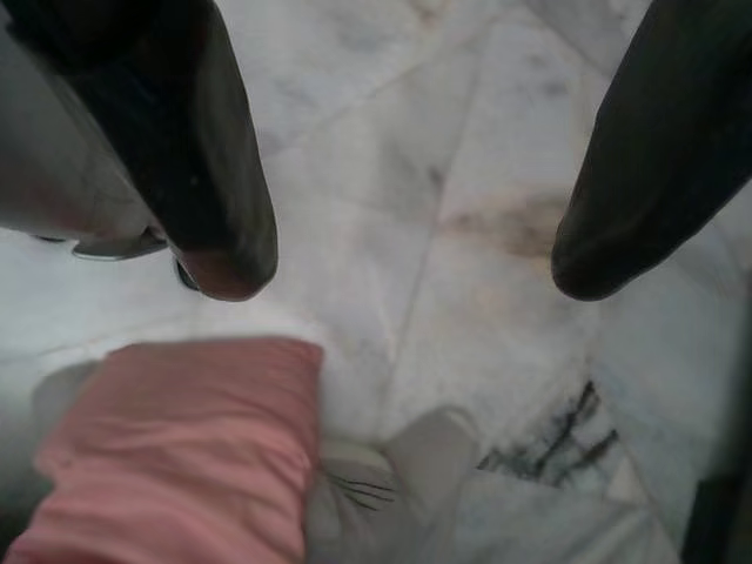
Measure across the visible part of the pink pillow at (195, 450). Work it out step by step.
Physical span ~ 26.0 cm
Endpoints: (40, 450), (317, 450)
Apparent span = 317 - 40 = 277 px
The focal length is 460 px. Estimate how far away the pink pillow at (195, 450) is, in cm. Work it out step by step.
Distance = focal length * physical span / apparent span = 460 * 26.0 / 277 = 43.2 cm
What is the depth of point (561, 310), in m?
0.651
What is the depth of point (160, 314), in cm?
59.4
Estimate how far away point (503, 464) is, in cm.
63.5
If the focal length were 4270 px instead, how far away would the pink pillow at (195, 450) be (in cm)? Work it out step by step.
Distance = focal length * physical span / apparent span = 4270 * 26.0 / 277 = 400.8 cm
